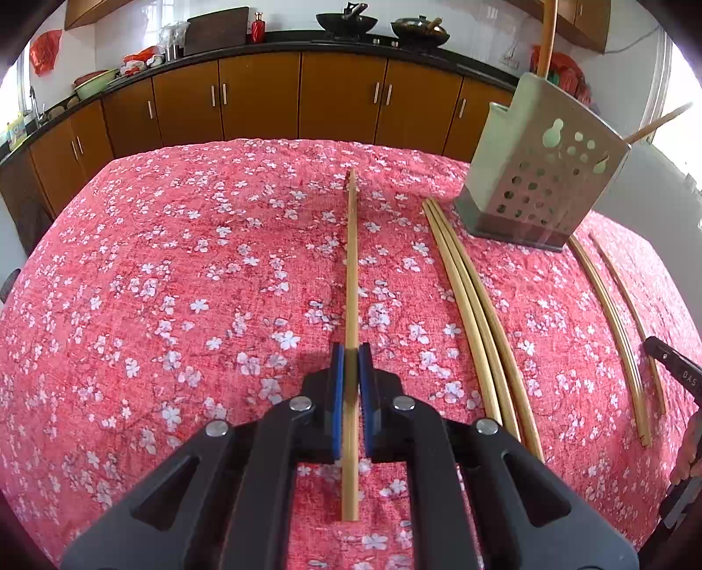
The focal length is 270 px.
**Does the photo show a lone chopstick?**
yes

